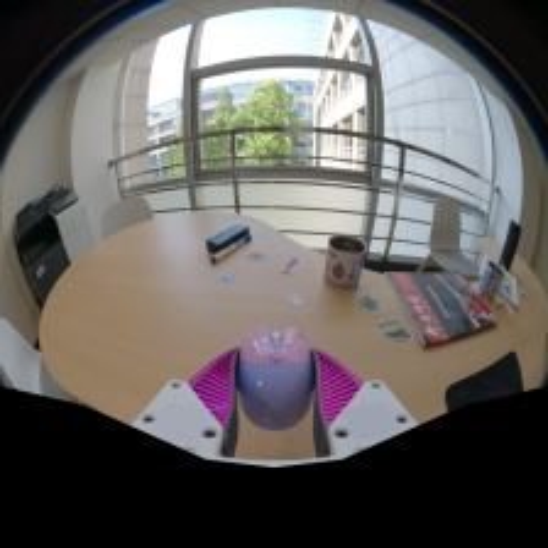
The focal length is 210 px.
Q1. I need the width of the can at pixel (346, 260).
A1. 6.7 cm.

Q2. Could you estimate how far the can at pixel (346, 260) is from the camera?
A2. 35.5 cm.

